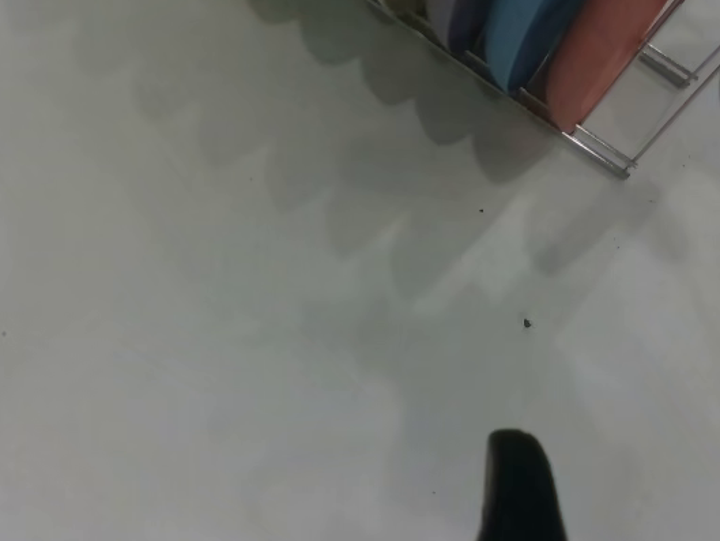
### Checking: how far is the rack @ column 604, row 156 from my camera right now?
About 19.1 in

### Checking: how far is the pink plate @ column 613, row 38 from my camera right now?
About 13.7 in

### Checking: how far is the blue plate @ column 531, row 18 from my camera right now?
About 13.1 in

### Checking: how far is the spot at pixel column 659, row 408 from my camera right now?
About 16.8 in

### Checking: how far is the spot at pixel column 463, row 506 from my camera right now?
About 15.0 in

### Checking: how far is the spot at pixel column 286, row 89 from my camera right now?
About 17.8 in

